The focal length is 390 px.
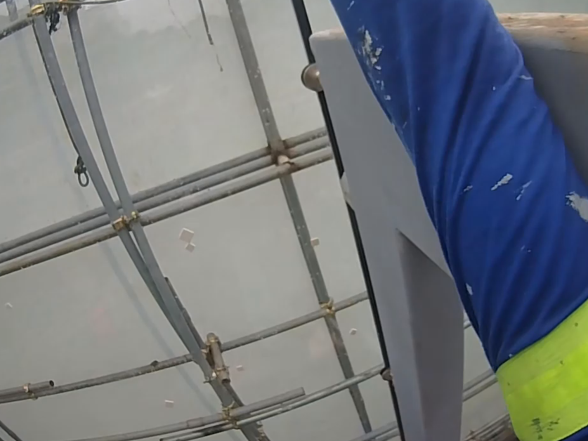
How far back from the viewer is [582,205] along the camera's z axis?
14.1cm

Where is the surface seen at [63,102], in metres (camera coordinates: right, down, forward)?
(-0.937, -0.441, 1.326)

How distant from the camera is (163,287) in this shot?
1.630 m

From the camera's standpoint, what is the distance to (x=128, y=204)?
151.4 centimetres

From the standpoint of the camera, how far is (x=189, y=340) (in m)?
1.812

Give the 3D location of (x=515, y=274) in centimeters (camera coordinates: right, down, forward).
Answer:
(9.3, 2.6, 14.5)

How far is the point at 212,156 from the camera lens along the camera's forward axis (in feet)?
5.503

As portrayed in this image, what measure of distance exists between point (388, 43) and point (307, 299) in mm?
2073

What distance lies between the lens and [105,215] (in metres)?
1.502

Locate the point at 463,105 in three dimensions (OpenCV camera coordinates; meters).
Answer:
(0.079, -0.051, 0.164)

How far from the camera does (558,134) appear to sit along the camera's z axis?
0.512 ft

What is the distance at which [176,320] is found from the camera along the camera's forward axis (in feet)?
5.623

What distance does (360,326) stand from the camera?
84.39 inches

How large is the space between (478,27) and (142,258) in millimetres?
1610
